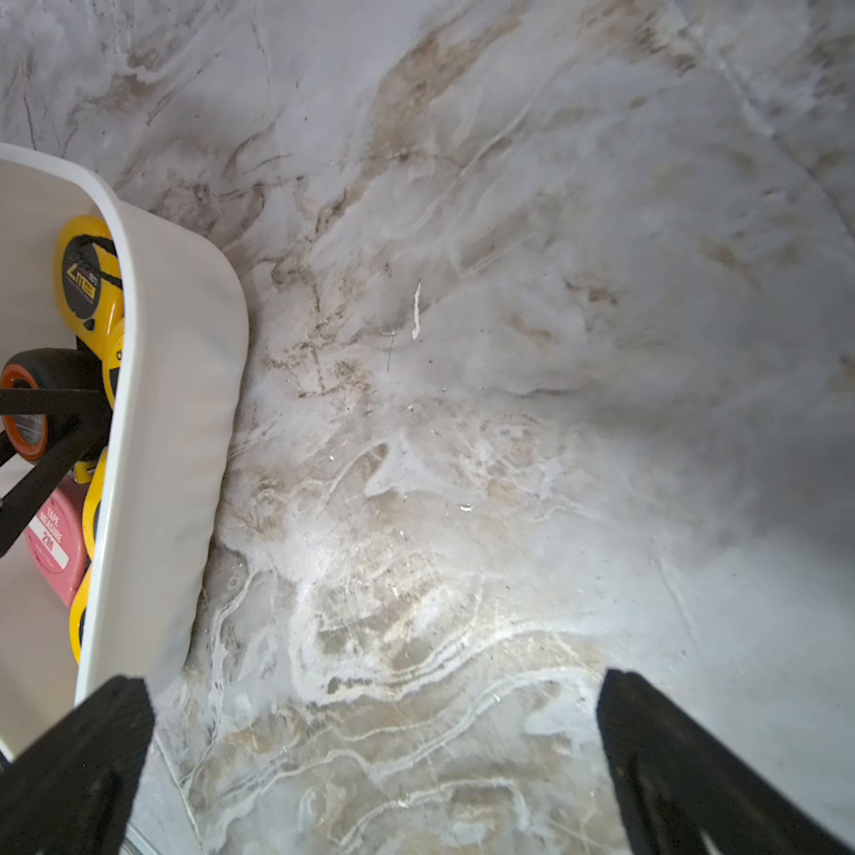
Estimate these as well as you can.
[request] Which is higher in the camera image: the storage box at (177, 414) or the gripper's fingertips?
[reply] the storage box at (177, 414)
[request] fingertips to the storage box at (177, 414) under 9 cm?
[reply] no
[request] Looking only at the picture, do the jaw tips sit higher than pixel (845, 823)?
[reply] yes
